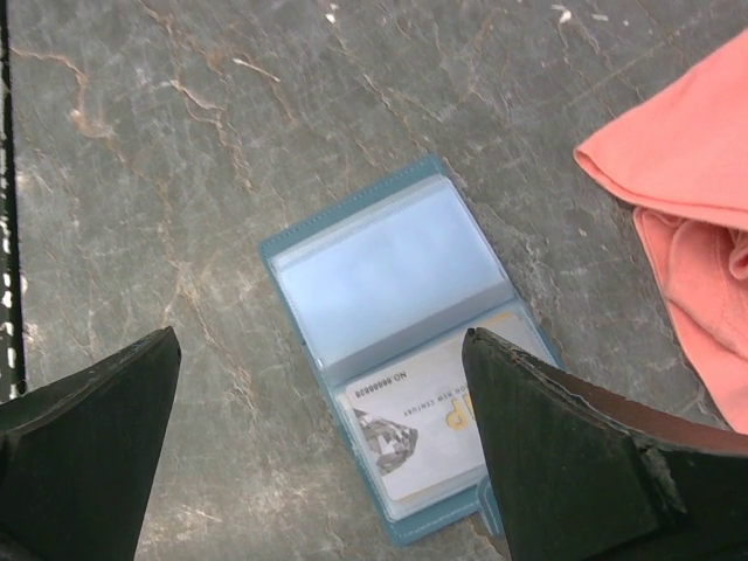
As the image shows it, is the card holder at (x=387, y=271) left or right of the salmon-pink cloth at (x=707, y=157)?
Left
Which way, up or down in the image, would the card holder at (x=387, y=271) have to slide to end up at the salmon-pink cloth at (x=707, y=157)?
Up
